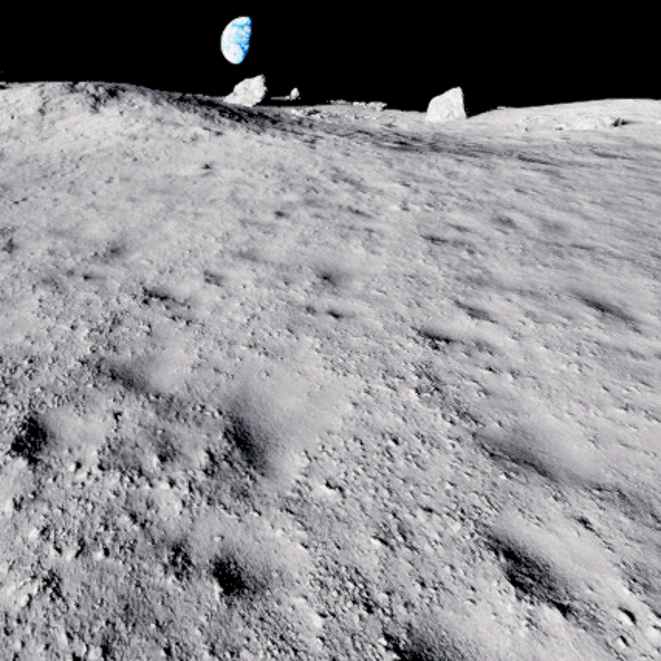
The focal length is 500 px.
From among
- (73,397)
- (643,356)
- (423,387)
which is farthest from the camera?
(643,356)

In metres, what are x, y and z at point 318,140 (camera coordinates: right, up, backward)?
(-0.64, 9.35, -23.23)

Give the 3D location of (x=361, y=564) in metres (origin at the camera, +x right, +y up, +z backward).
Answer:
(0.19, -1.60, -3.76)

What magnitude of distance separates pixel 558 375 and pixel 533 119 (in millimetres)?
28345

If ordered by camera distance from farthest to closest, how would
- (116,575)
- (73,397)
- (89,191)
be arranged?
(89,191)
(73,397)
(116,575)

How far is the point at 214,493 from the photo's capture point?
13.7ft

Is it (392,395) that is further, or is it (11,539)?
(392,395)

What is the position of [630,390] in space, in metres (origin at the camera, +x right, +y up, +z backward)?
(3.25, -0.60, -5.95)

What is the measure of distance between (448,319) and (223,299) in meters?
3.28

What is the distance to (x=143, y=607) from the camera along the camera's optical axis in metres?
3.29

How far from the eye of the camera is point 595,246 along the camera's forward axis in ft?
33.5

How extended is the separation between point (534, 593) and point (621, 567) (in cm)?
73

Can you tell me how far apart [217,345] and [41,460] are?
8.00 feet

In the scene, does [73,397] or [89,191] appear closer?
[73,397]

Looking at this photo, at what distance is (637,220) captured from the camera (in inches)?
469

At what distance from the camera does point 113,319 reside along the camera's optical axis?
6.54m

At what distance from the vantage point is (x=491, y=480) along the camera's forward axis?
15.1 ft

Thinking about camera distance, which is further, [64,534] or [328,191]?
[328,191]

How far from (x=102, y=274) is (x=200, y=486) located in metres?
5.07

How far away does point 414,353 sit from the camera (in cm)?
637

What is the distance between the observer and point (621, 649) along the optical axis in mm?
3461

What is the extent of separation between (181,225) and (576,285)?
7.72 m

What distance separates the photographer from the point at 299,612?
3.42 meters
